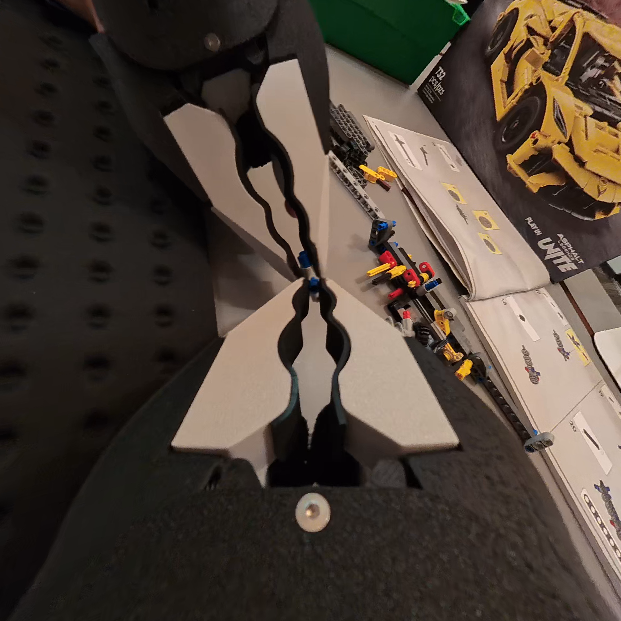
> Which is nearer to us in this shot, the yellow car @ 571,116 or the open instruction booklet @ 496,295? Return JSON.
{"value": "open instruction booklet"}
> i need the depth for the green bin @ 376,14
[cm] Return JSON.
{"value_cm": 37.7}
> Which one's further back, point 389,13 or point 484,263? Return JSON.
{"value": "point 389,13"}
